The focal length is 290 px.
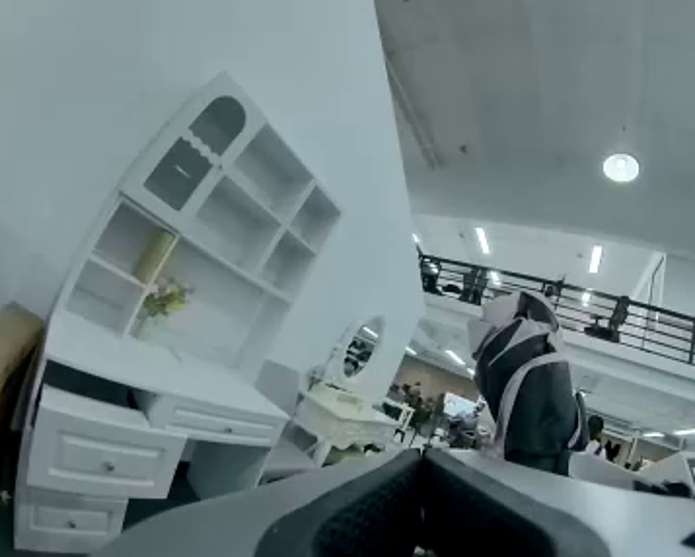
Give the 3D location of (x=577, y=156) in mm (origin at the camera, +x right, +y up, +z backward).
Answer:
(4235, 2521, -4393)

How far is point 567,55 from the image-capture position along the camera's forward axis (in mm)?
3341

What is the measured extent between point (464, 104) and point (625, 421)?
751.5 centimetres

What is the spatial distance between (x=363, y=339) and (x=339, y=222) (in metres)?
1.211

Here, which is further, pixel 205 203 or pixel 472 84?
pixel 472 84

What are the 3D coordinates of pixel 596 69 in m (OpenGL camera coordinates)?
(3.679, 3.572, -3.145)

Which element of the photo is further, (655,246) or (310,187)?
(655,246)

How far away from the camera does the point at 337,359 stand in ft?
8.638

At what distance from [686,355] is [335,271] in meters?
5.495

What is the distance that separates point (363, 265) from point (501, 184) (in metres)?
5.110

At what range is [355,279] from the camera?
268.6 centimetres

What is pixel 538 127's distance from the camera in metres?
4.588

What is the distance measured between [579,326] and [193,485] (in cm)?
600.9

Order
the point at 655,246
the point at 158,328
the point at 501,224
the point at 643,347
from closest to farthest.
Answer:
the point at 158,328, the point at 643,347, the point at 655,246, the point at 501,224

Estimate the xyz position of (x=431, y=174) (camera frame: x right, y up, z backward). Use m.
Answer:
(2.040, 2.714, -7.174)

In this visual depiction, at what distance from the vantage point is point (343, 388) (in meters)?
2.718

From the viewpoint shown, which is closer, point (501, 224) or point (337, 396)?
point (337, 396)

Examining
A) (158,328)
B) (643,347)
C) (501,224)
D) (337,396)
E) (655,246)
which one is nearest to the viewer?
(158,328)

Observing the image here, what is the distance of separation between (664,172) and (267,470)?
708.1 cm

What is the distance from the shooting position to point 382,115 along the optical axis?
2.565 m

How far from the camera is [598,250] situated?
4.879 metres

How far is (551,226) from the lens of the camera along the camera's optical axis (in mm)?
5414

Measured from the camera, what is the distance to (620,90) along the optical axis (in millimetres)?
3077
